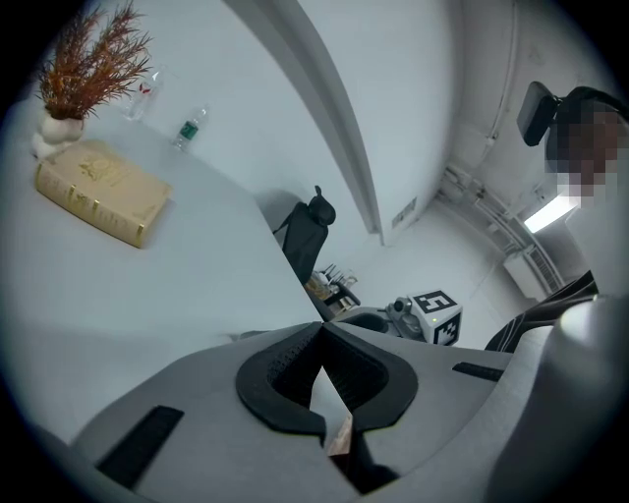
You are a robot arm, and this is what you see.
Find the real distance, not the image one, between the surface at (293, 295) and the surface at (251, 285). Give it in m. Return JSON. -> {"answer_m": 0.145}
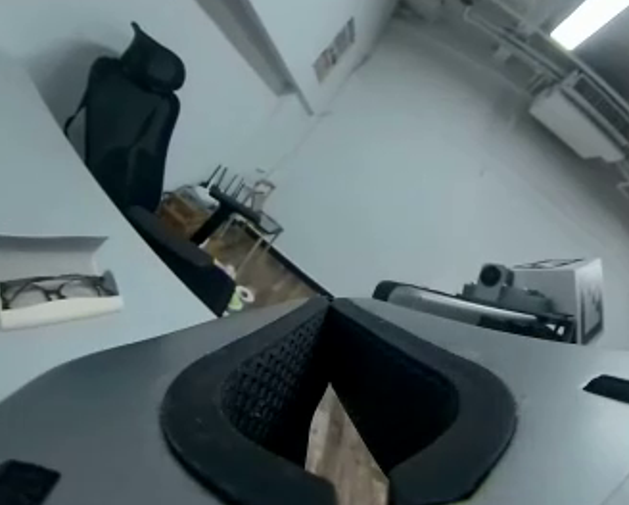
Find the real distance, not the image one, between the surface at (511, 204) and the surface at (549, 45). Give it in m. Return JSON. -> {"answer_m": 1.564}
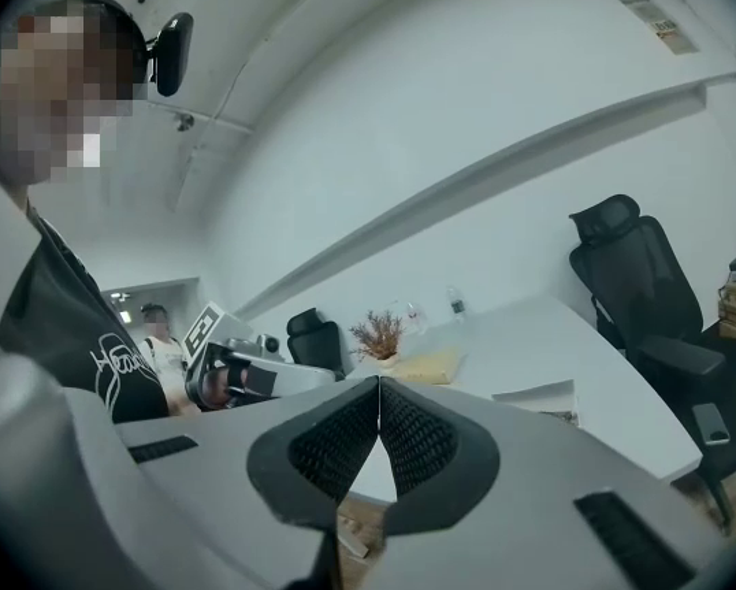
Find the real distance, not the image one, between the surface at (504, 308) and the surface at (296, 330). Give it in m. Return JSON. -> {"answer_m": 1.469}
